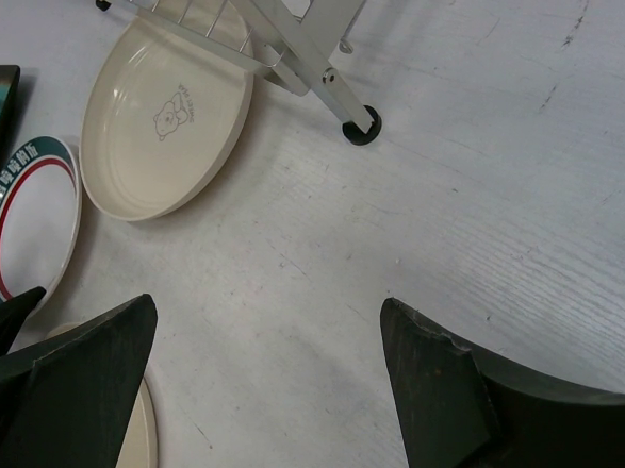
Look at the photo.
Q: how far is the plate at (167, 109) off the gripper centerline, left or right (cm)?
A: Left: 9.7 cm
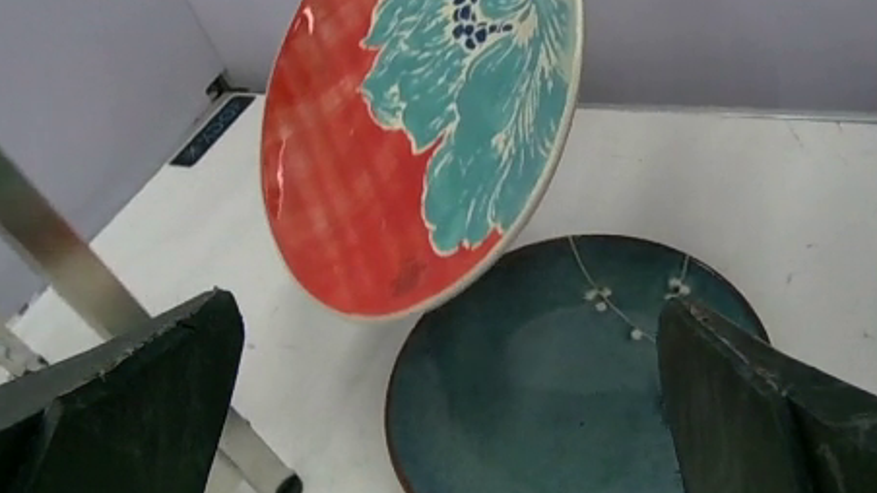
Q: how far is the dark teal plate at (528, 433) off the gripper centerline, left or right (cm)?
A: Right: 3.6 cm
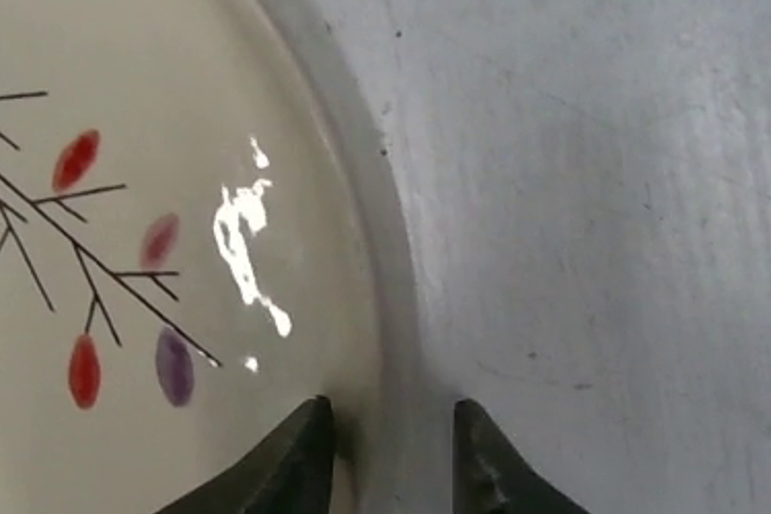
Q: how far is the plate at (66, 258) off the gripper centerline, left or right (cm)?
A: Left: 6.6 cm
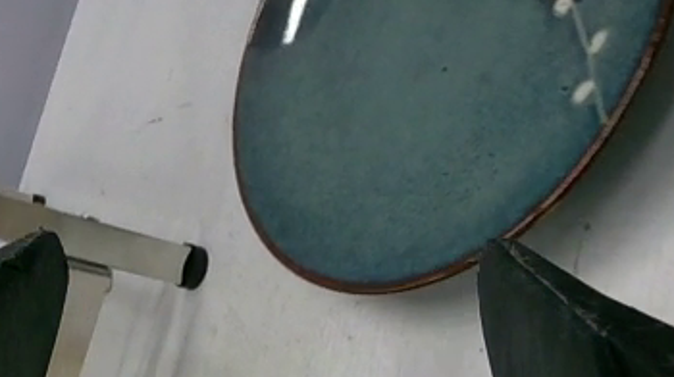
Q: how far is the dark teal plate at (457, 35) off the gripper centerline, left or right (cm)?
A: Right: 6.5 cm
